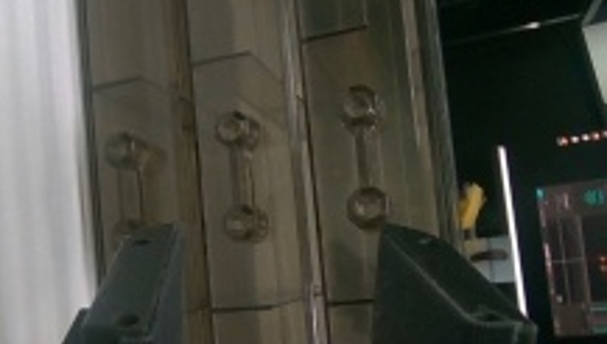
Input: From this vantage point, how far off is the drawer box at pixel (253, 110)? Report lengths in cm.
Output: Somewhere near 17.1 centimetres.
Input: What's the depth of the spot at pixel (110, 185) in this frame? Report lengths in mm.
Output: Looks like 178 millimetres.
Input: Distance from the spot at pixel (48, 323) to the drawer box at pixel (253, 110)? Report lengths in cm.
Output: Straight line: 8.1 centimetres.
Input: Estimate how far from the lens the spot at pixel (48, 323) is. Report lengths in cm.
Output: 15.6 centimetres.
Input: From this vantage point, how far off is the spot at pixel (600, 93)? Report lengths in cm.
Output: Looks like 159.4 centimetres.
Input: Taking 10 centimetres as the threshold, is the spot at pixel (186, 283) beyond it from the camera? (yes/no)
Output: yes
